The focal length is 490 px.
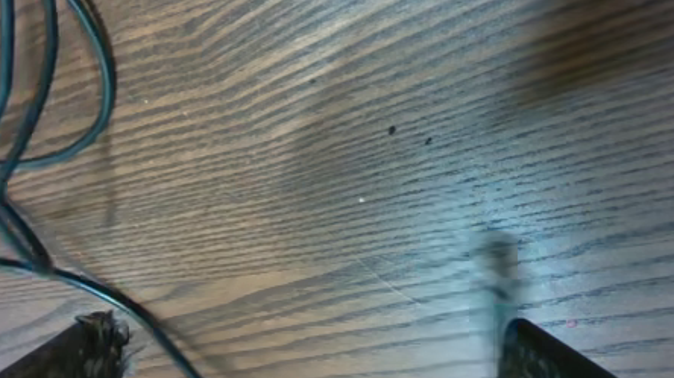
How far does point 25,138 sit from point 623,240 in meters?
0.21

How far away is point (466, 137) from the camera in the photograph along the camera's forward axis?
13.4 cm

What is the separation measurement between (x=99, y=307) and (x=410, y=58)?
189 millimetres

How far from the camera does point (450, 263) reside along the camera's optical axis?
15.7 cm

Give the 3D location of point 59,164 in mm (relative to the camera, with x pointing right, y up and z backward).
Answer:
(-110, 10, -190)

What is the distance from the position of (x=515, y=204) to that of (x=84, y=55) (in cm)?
14.5

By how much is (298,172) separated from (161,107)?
51 millimetres

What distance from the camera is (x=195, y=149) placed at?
0.17 m

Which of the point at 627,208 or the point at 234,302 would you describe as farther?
the point at 234,302

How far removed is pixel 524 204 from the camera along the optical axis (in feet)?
0.46

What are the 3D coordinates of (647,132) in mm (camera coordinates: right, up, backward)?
(75, 14, -120)

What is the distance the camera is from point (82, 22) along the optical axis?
0.500 feet

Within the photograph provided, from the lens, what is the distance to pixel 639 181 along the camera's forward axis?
0.414 feet

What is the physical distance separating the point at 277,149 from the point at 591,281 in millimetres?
100

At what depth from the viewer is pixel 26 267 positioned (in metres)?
0.23

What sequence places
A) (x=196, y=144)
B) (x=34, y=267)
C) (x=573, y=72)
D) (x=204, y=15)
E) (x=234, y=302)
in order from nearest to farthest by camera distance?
(x=573, y=72) → (x=204, y=15) → (x=196, y=144) → (x=234, y=302) → (x=34, y=267)

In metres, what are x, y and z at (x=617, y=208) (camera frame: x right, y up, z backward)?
(0.073, -0.005, -0.131)

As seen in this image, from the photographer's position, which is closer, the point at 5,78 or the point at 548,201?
the point at 548,201

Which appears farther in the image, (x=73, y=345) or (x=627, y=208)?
(x=627, y=208)

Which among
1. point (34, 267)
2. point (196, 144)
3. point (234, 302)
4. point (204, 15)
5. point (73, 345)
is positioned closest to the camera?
point (73, 345)

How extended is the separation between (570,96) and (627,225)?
0.04m

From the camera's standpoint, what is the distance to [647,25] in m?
0.11

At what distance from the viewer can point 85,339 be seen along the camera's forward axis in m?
0.08
